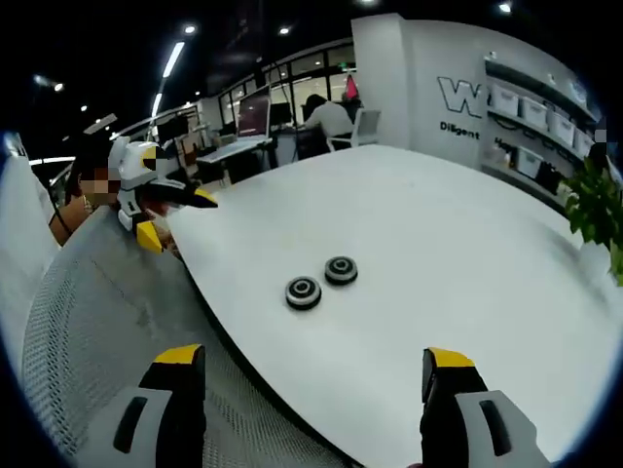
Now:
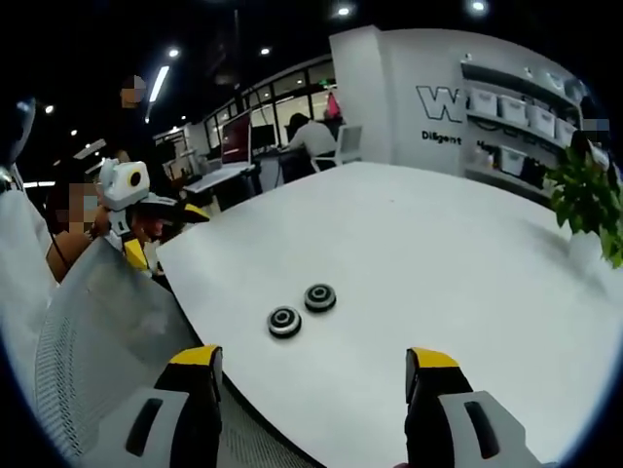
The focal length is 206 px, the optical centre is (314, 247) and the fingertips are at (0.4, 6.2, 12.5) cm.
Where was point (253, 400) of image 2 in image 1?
[265, 375]
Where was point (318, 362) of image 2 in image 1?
[338, 337]
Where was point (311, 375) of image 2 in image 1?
[330, 352]
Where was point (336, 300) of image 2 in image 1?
[357, 274]
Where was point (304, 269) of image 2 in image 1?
[323, 241]
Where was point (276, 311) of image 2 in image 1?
[296, 281]
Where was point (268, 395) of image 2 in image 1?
[282, 370]
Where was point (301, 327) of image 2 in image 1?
[321, 299]
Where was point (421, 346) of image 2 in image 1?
[438, 346]
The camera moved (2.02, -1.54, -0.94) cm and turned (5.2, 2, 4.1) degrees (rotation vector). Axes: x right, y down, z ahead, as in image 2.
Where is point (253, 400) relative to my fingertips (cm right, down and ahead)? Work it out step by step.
Same point in image 1: (265, 375)
Lens distortion: too large to triangulate
Depth by eye ≈ 16.8 cm
Right of the camera ≈ -6.4 cm
Down from the camera ≈ 16.2 cm
Offset = (right, down, depth) − fingertips = (-6.4, 16.2, 16.8) − (0.4, 6.2, 12.5) = (-6.8, 10.0, 4.3) cm
If I closed now, would that point be between the fingertips? no
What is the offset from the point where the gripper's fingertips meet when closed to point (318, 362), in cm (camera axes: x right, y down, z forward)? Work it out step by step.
Same point in image 1: (338, 337)
Lens distortion: significant, but it mostly cancels in the depth
Without the rotation = (338, 337) rotated by (-5.2, -2, -4.1) degrees = (339, 358)
Shift in x = 339 − 318 = 21 px
Pixels from centre = 339 − 314 = 25 px
Depth = (focal length × move right − pixels from centre × move ahead) ÷ shift = (206 × 2.02 − 25 × (-0.94)) ÷ 21 = (416.12 − (-23.5)) ÷ 21 = 439.62 ÷ 21 = 20.9 cm
Right of the camera ≈ 0.5 cm
Down from the camera ≈ 13.0 cm
Offset = (right, down, depth) − fingertips = (0.5, 13.0, 20.9) − (0.4, 6.2, 12.5) = (0.1, 6.8, 8.4) cm
If I closed now, would that point be between the fingertips? no
